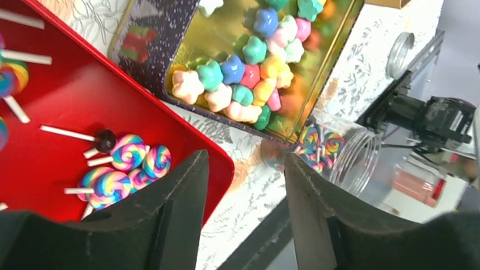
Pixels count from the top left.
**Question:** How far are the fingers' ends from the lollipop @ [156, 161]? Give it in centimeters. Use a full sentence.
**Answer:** Distance from the claw tips to the lollipop @ [156, 161] is estimated at 10.2 centimeters.

